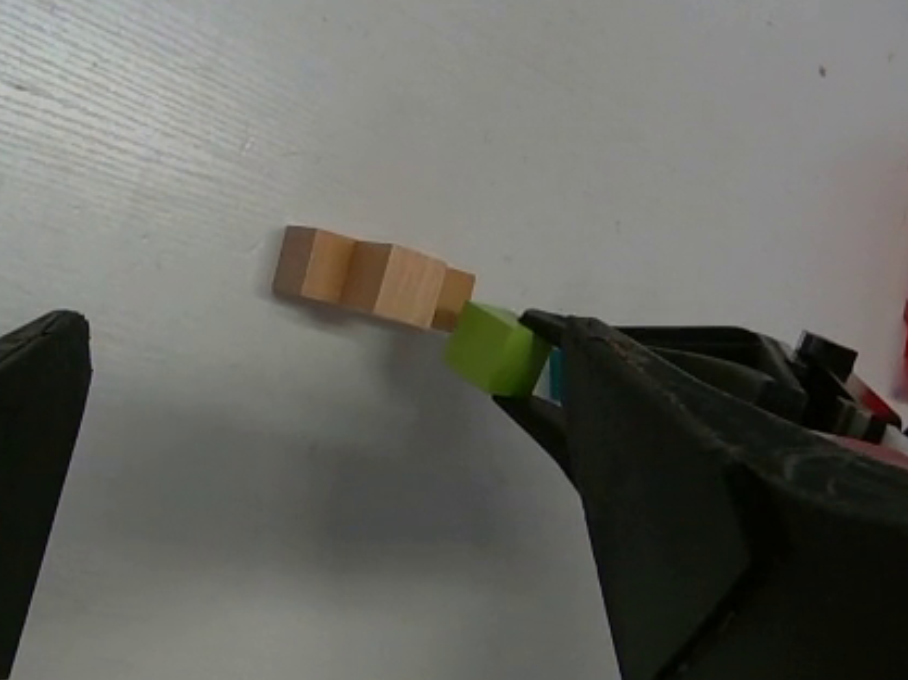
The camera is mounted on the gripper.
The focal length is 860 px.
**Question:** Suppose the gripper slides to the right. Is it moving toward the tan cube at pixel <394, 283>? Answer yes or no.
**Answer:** yes

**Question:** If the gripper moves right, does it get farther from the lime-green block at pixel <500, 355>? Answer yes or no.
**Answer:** no

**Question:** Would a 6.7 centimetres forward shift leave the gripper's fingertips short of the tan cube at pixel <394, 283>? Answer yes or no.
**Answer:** yes

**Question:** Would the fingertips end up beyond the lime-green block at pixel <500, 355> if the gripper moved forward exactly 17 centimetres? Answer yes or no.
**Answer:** yes

